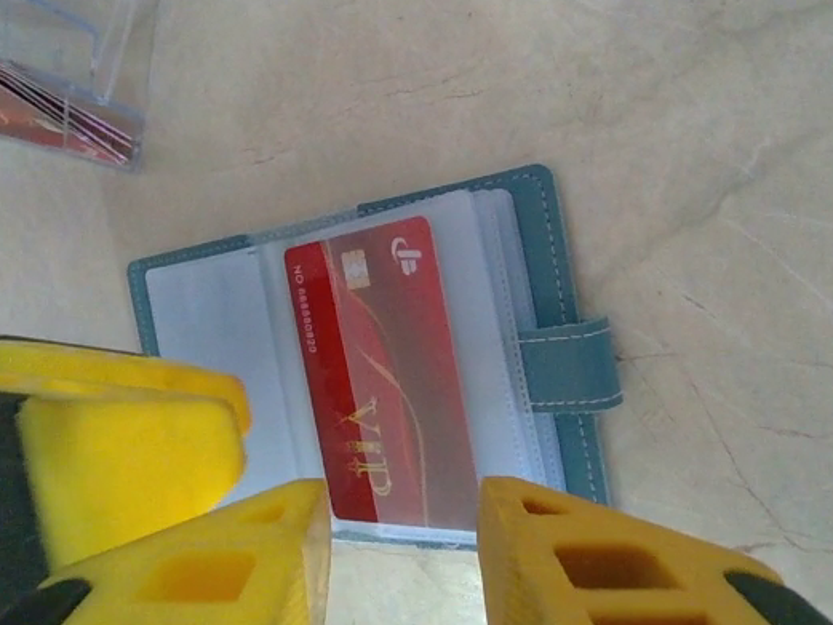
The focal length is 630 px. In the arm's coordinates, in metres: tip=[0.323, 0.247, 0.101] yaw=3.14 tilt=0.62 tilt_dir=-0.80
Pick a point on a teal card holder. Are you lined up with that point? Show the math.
Teal card holder: at (560, 291)
Where the gripper would land if lowered vertically: (535, 401)
Error right in the picture ≈ 0.006 m
Error up in the picture ≈ 0.028 m
Picture right, in the arm's axes = (cos(yaw), sin(yaw)) = (cos(3.14), sin(3.14)) = (-1.000, 0.002)
Picture up, in the arm's axes = (-sin(yaw), cos(yaw)) = (-0.002, -1.000)
Move = error right × picture right + error up × picture up = 0.006 × (-1.000, 0.002) + 0.028 × (-0.002, -1.000) = (-0.006, -0.028) m
Goal = tip + move = (0.323, 0.247) + (-0.006, -0.028) = (0.317, 0.219) m
Distance to move = √((-0.006)² + (-0.028)²) = 0.029 m
Lined up (within 0.02 m)? 0.029 ≥ 0.02, so no
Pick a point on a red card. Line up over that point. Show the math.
Red card: at (376, 371)
Where the gripper would land if lowered vertically: (535, 401)
Error right in the picture ≈ -0.046 m
Error up in the picture ≈ 0.005 m
Picture right, in the arm's axes = (cos(yaw), sin(yaw)) = (cos(3.14), sin(3.14)) = (-1.000, 0.002)
Picture up, in the arm's axes = (-sin(yaw), cos(yaw)) = (-0.002, -1.000)
Move = error right × picture right + error up × picture up = -0.046 × (-1.000, 0.002) + 0.005 × (-0.002, -1.000) = (0.046, -0.005) m
Goal = tip + move = (0.323, 0.247) + (0.046, -0.005) = (0.369, 0.242) m
Distance to move = √(0.046² + (-0.005)²) = 0.046 m
Already lined up (within 0.02 m)? 0.046 ≥ 0.02, so no
